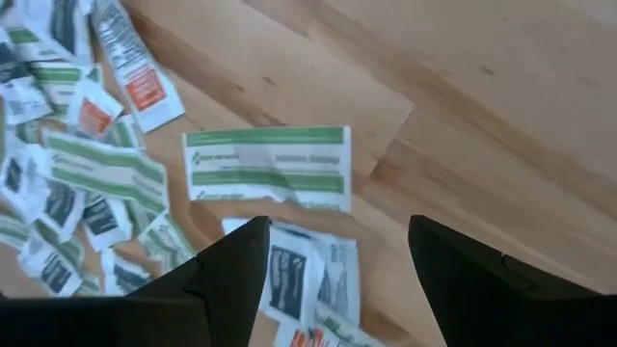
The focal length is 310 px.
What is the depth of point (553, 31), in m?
0.09
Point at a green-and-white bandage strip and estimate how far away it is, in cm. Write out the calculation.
Location: (268, 166)
Edges: (266, 128), (266, 198)
Size in pixels = 198 - 128 = 70 px
Real size: about 3.3 cm
Distance = focal length * real size / size in pixels = 310 * 3.3 / 70 = 14.6 cm
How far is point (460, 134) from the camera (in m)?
0.11
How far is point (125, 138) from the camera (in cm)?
17.2
